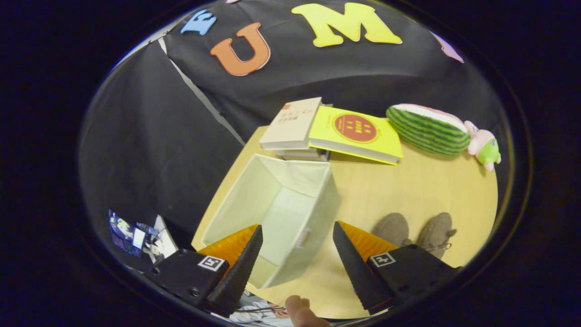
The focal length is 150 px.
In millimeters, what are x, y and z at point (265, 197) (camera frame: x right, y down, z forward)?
(-84, 89, 401)

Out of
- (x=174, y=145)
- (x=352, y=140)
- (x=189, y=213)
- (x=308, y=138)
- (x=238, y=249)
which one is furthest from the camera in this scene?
(x=189, y=213)

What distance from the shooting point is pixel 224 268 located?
61 millimetres

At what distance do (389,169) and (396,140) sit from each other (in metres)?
0.109

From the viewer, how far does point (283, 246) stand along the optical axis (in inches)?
13.51

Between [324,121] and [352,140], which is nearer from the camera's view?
[352,140]

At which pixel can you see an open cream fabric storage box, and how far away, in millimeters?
(254,200), 365 millimeters

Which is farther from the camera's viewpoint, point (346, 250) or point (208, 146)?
point (208, 146)

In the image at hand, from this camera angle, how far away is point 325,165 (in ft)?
0.799

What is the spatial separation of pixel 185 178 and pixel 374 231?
1.015m

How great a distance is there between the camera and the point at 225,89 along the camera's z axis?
0.683 metres

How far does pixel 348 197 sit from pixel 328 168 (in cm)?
18.2

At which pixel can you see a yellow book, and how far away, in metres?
[356, 134], 0.382 metres

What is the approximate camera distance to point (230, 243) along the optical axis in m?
0.098

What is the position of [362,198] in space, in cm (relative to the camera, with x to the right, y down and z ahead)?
(17.2, 8.4, 34.5)

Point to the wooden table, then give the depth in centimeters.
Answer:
(408, 190), 29.7 centimeters

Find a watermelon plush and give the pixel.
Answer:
(426, 129)

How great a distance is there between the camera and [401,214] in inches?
10.80

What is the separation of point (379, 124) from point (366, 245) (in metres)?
0.460

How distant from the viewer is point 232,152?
0.996 meters

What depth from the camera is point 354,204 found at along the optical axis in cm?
34.5
